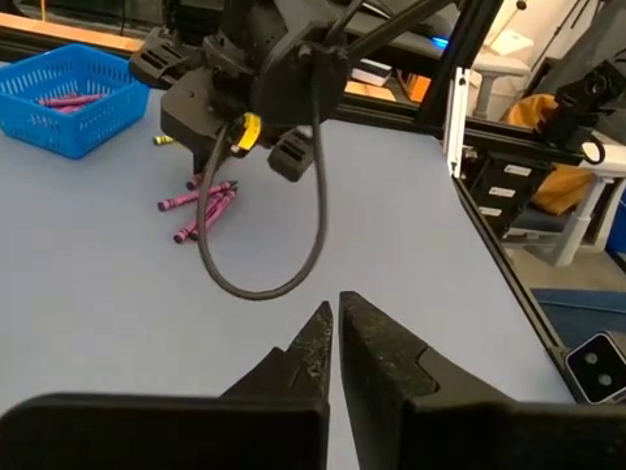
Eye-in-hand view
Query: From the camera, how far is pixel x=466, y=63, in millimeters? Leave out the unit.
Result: 598
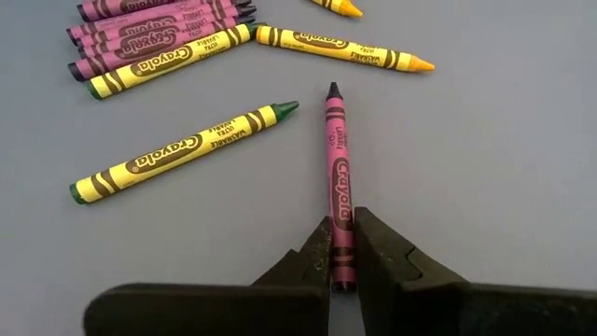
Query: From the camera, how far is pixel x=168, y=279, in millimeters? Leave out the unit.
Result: 98
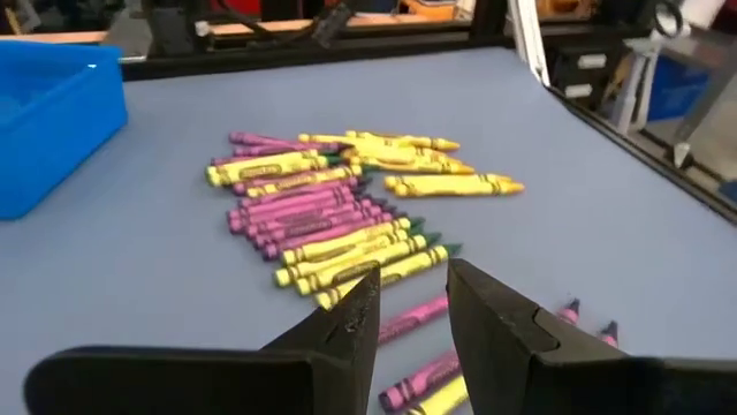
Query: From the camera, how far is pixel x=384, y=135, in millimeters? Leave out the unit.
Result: 306
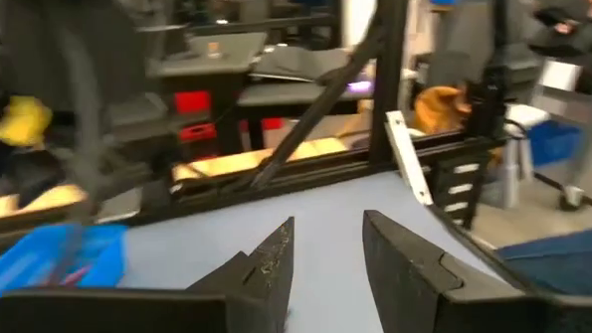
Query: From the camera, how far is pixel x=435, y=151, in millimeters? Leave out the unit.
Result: 581
